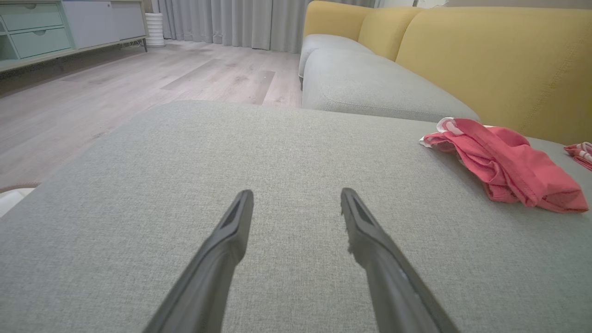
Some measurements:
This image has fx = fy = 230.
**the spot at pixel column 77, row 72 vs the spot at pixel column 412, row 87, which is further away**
spot at pixel column 77, row 72

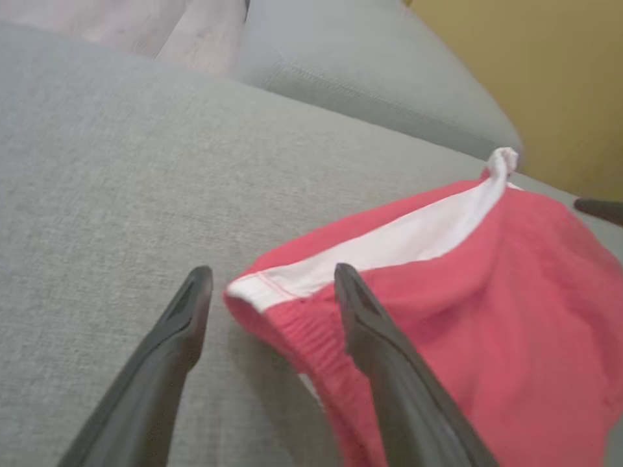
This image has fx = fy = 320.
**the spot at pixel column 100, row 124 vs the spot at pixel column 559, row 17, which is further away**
spot at pixel column 559, row 17

